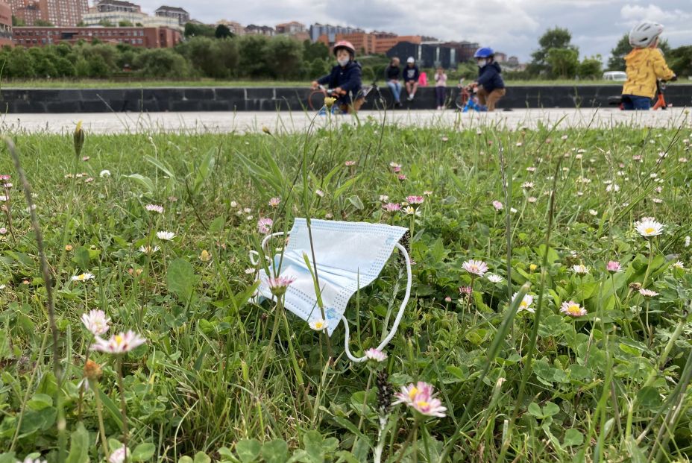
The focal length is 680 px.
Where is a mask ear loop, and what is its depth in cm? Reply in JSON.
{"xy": [397, 319], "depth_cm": 59.5}
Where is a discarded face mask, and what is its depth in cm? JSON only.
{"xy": [333, 269], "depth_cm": 63.4}
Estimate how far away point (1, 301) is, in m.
0.634
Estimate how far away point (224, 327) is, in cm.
61.1
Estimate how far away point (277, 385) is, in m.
0.588
